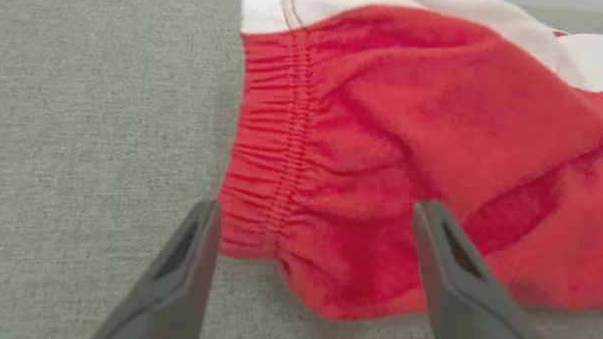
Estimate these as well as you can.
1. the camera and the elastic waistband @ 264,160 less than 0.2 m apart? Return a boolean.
True
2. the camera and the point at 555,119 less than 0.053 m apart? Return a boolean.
False
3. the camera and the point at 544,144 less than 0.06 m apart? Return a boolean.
False
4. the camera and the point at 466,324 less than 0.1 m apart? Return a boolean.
True
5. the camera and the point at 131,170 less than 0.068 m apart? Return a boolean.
False
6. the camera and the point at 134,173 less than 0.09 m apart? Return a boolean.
False
